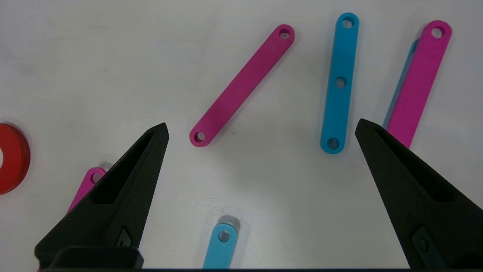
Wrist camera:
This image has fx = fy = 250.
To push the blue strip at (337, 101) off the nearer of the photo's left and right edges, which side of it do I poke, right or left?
left
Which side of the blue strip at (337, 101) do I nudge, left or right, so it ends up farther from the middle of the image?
left
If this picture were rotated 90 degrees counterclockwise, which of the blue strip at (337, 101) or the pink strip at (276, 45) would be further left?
the pink strip
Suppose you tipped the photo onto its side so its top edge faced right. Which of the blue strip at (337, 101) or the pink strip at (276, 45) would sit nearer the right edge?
the pink strip
